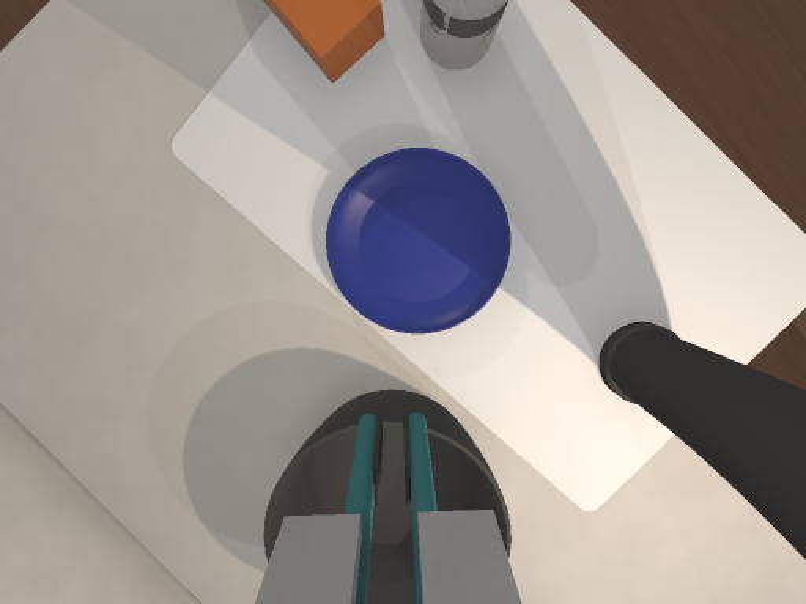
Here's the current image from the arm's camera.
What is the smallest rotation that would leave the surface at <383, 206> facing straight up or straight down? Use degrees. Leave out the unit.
1
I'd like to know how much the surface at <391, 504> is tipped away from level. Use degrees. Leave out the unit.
0
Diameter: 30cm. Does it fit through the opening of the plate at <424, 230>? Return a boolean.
false
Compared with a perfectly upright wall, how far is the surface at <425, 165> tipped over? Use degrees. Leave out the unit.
60
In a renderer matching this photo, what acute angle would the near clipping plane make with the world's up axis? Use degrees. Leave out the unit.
82
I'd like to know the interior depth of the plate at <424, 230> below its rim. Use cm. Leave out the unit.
2
